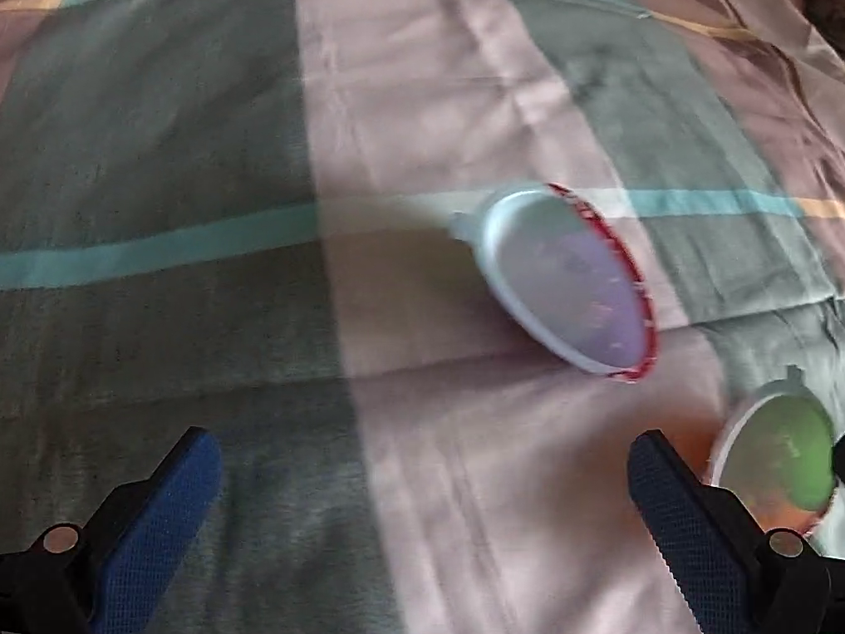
Sweeping the gripper from the image's left edge toward its right edge, which object does it meet first, the red-rimmed cup at <565, 284> or the green-tinted cup at <781, 459>?
the red-rimmed cup
With x set to the green-tinted cup at <781, 459>'s center column, would img[:, x:] contain the red-rimmed cup at <565, 284>'s center?
no
If paint floods the photo upward from the bottom, does the red-rimmed cup at <565, 284> stay clear of it longer than the green-tinted cup at <781, 459>?
yes
In pixel coordinates with the origin at the top-left and y increasing downward, which has the larger y value: the green-tinted cup at <781, 459> or the red-rimmed cup at <565, 284>?
the green-tinted cup
